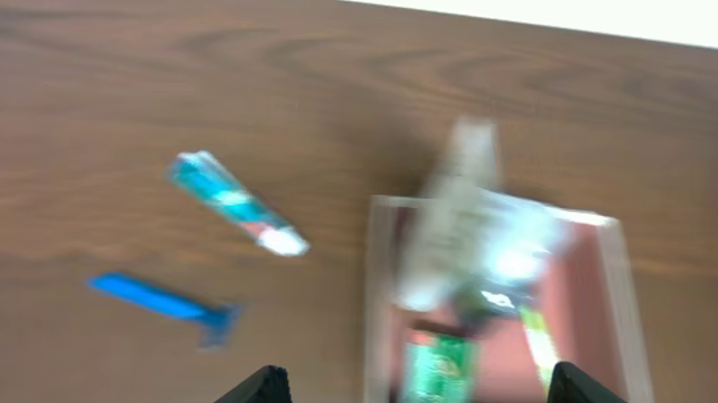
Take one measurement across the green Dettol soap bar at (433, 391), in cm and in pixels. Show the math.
True span ≈ 5.6 cm
Endpoints: (401, 387), (470, 397)
Apparent span = sqrt((470 - 401)^2 + (397 - 387)^2) = 70 px
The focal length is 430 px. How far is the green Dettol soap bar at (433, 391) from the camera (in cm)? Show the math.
Depth = focal length * true span / apparent span = 430 * 5.6 / 70 = 34.4 cm
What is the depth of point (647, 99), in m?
0.547
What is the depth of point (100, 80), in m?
0.433
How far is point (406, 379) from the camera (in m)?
0.363
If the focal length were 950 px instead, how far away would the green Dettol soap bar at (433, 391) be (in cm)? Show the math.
Depth = focal length * true span / apparent span = 950 * 5.6 / 70 = 76.0 cm
